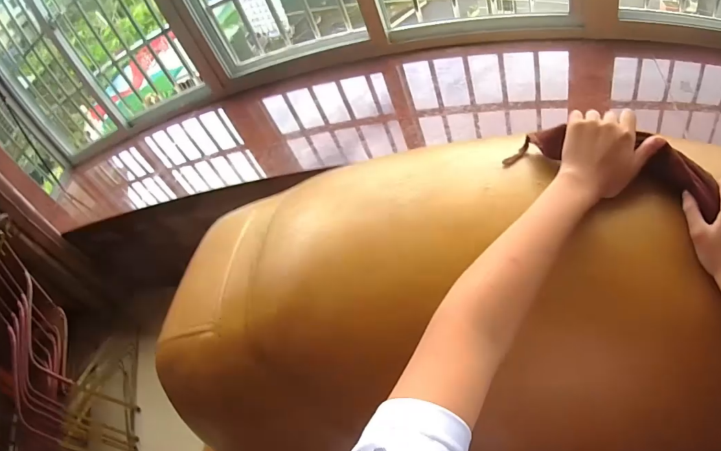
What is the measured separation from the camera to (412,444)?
0.614ft

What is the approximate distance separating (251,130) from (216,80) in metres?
0.321

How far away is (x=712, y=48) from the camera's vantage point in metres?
0.946

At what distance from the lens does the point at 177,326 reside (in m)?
0.619

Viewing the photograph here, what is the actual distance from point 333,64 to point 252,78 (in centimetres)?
36.0

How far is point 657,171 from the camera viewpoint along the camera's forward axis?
347 mm

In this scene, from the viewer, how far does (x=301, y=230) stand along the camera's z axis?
20.47 inches

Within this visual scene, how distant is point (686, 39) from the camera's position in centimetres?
96.2

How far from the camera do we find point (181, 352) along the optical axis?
600 mm

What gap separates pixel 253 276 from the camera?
21.04 inches

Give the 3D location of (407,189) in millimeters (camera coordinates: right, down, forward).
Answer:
(50, -39, 459)

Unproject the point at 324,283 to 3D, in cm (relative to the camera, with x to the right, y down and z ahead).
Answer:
(-3.9, 6.0, 45.4)

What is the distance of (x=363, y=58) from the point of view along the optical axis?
142.8 centimetres

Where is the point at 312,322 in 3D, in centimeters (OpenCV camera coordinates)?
(-5.4, 10.1, 44.9)
